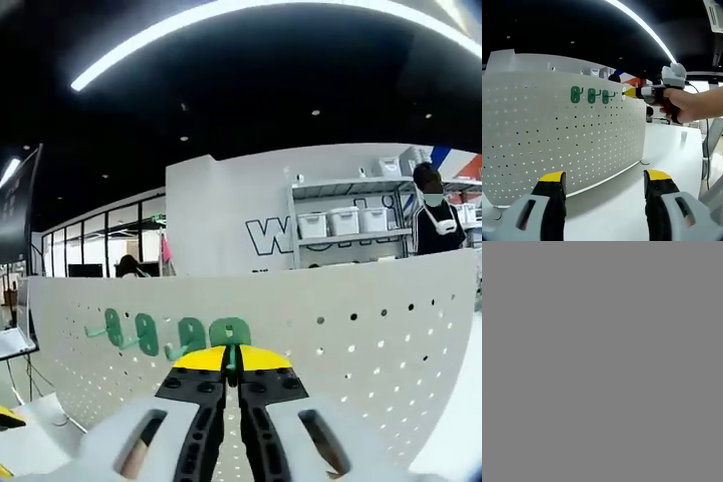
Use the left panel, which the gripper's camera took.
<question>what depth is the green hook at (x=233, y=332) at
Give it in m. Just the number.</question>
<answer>0.12</answer>
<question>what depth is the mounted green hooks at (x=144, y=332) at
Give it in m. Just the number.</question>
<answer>0.18</answer>
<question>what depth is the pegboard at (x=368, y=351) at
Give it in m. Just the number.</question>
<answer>0.13</answer>
